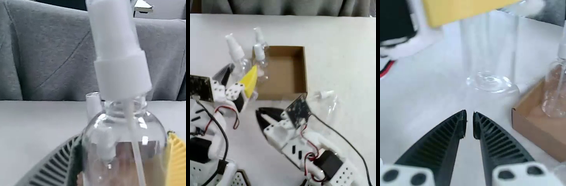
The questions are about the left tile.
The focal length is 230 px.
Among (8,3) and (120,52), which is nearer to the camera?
(120,52)

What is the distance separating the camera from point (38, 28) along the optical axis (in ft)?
1.444

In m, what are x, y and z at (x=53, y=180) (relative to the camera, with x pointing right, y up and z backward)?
(-0.015, -0.033, -0.089)

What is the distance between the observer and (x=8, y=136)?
413mm

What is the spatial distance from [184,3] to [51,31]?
2.178 meters

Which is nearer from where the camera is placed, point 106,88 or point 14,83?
point 106,88

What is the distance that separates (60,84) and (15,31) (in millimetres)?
134

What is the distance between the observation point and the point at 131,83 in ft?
0.301

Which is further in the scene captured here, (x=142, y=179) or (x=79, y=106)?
(x=79, y=106)

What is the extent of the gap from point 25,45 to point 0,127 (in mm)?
159

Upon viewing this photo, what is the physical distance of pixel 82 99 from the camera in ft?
1.646

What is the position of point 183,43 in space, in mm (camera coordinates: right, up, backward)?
(194, 107, -475)

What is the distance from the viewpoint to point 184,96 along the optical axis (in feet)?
1.707

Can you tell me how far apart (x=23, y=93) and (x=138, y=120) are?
0.445 m

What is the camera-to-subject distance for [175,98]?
524mm

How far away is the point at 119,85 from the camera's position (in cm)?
9.2

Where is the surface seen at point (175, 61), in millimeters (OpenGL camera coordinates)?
(182, 69, -489)

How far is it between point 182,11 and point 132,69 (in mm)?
2476

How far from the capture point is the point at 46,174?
9.1 cm

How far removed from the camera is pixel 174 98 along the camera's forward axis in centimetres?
52.3

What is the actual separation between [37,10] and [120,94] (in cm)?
38.7
